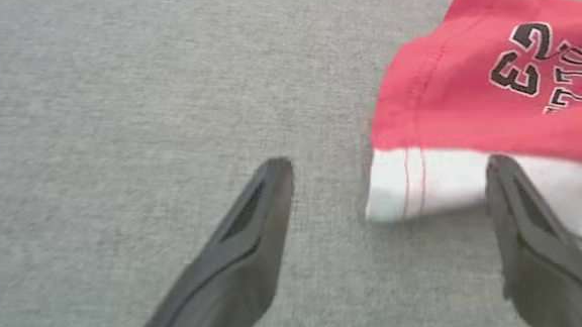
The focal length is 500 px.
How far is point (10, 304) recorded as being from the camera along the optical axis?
0.476 feet

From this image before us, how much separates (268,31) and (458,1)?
0.09 metres

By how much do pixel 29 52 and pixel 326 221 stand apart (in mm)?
130

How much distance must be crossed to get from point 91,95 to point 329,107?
3.34 inches

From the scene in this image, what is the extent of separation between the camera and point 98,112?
0.605 ft

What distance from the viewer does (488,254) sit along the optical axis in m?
0.16

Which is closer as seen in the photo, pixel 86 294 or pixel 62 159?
pixel 86 294

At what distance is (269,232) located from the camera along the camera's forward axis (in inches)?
3.53

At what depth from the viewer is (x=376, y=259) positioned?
6.08 inches

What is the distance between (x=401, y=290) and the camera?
0.15 m

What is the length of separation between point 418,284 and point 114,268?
0.289 ft

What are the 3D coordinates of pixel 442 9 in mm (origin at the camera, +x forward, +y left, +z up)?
(244, -78, 81)

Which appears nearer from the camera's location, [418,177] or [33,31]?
[418,177]

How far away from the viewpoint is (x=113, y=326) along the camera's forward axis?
0.14 m

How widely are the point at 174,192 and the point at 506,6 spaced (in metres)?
0.17

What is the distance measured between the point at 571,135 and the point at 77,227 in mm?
164

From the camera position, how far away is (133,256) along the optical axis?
0.503 feet

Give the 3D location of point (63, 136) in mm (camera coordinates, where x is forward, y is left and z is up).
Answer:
(177, 73, 9)

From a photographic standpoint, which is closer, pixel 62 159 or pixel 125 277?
pixel 125 277

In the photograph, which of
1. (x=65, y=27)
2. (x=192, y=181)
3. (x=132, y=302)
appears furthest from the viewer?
(x=65, y=27)

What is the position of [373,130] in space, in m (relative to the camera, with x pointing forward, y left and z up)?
(0.175, -0.030, 0.012)

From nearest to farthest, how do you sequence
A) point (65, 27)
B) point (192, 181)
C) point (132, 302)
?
point (132, 302) → point (192, 181) → point (65, 27)

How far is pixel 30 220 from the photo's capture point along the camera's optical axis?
15.9 cm
